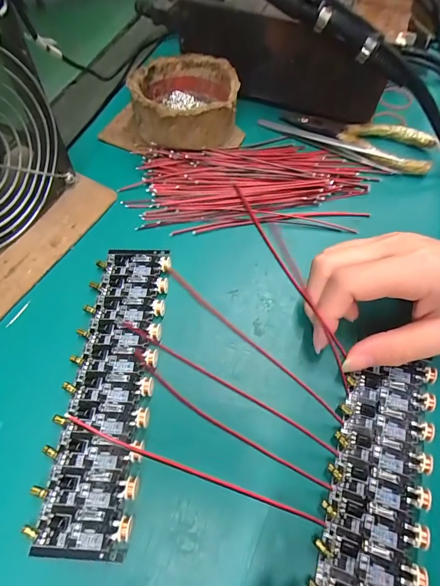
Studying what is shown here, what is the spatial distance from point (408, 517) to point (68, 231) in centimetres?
25.4

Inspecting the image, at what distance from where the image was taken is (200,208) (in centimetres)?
25.4

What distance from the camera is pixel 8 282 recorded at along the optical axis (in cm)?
21.6

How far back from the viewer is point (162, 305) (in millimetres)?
208

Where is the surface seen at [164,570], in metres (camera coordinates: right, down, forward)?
(-0.025, 0.124, 0.154)

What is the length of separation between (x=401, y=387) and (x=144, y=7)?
367 millimetres

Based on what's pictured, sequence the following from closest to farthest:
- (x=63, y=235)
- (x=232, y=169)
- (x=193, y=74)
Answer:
1. (x=63, y=235)
2. (x=232, y=169)
3. (x=193, y=74)

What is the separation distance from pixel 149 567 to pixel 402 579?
0.111 metres

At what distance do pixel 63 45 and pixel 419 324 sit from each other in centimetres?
52.4

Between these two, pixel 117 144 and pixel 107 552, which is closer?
pixel 107 552

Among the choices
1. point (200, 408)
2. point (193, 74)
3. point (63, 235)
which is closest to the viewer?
point (200, 408)

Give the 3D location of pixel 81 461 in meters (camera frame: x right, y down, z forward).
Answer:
(-0.068, 0.083, 0.169)

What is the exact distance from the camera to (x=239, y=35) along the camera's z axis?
0.891 ft

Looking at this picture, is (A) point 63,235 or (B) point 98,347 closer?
(B) point 98,347

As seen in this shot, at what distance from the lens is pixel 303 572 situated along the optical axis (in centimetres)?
15.5

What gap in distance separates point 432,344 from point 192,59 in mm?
279

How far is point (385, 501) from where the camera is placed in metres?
0.165

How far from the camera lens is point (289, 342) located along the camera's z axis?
0.208 m

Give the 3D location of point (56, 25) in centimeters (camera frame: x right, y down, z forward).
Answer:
(-20.0, -32.7, 42.0)

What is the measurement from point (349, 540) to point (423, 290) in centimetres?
12.3

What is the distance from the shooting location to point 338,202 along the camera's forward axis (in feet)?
0.871

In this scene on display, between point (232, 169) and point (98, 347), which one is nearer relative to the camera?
point (98, 347)

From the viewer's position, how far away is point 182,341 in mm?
203
